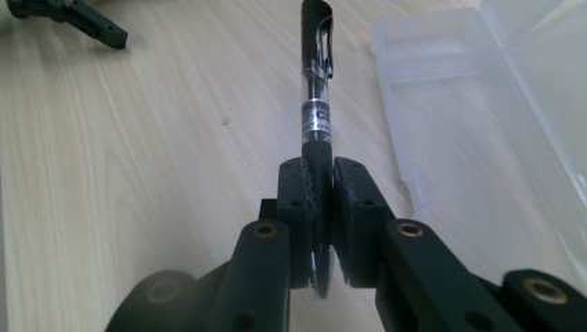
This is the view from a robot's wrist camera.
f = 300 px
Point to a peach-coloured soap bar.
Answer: No peach-coloured soap bar in view
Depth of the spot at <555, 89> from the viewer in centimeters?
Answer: 18.8
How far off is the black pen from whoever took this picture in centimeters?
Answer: 11.1
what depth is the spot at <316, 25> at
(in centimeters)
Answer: 12.9
